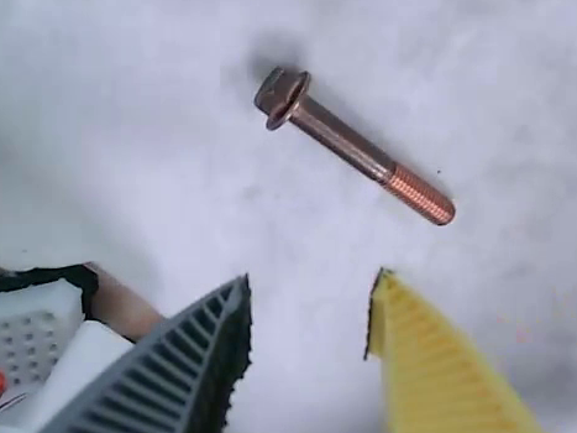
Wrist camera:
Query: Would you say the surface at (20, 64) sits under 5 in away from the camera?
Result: no
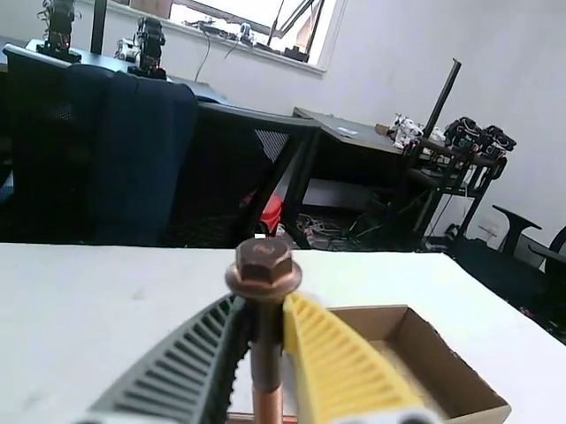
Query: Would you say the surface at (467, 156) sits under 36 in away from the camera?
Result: no
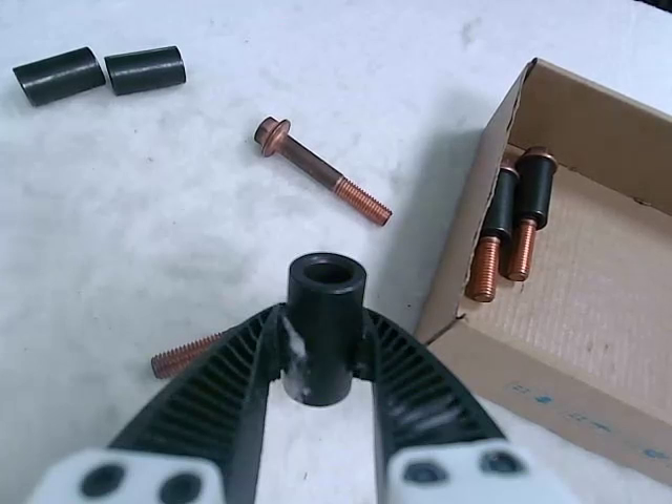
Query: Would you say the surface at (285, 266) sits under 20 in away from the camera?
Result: yes
